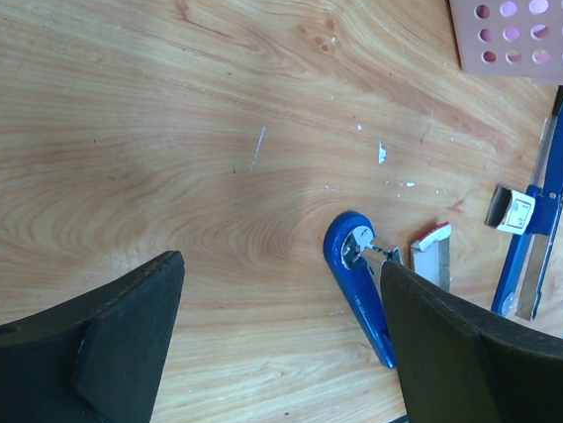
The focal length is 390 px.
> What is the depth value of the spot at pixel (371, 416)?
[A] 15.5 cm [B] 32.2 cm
[B]
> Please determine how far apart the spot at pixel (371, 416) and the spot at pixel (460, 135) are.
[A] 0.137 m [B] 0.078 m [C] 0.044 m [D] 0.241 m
[D]
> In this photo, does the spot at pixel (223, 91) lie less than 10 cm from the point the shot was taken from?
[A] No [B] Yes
[A]
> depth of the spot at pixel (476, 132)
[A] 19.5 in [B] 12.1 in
[B]
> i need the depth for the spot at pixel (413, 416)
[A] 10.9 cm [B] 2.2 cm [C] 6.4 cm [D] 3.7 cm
[A]
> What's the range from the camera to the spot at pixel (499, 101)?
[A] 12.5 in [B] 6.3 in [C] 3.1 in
[A]
